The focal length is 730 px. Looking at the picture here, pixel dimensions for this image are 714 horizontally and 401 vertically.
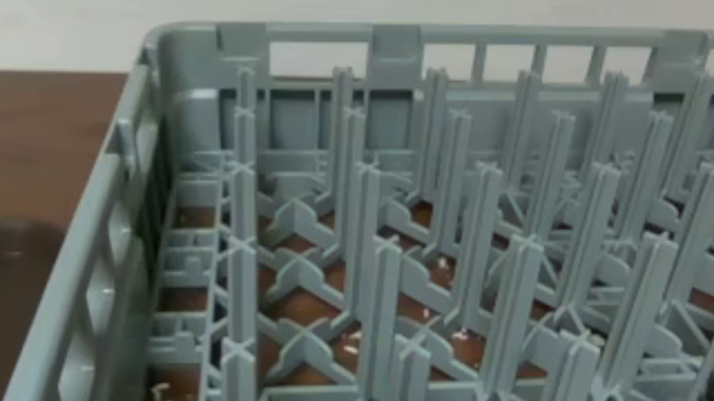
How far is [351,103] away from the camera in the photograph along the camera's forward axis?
44.1 cm

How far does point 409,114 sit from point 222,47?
0.402ft

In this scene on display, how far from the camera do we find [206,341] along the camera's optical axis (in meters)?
0.326

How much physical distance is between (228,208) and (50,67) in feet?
0.902

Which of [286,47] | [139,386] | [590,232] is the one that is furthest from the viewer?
[286,47]

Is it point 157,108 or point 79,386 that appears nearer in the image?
point 79,386

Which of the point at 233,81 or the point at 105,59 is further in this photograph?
the point at 105,59

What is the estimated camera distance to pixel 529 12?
593mm

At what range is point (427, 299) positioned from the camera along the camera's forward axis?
1.223 feet

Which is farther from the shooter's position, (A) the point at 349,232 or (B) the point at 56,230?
(B) the point at 56,230

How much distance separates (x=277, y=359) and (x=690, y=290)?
0.211 m

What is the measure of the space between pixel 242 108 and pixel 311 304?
0.388 ft

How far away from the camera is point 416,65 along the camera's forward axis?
1.456 feet

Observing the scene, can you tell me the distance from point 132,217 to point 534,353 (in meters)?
0.189

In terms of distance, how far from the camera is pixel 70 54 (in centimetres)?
58.4

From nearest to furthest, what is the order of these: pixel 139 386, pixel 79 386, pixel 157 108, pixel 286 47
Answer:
pixel 79 386 → pixel 139 386 → pixel 157 108 → pixel 286 47

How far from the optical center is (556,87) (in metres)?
0.434

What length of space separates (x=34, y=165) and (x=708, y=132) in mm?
437

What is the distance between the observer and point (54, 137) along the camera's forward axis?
50.2 centimetres

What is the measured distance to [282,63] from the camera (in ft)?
1.572

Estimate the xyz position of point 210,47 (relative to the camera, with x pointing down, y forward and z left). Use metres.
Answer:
(-0.090, 0.420, 0.086)

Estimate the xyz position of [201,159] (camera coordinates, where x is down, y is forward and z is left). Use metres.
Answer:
(-0.026, 0.445, 0.096)

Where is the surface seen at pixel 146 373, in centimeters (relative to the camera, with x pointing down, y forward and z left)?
(7.4, 31.1, 9.1)
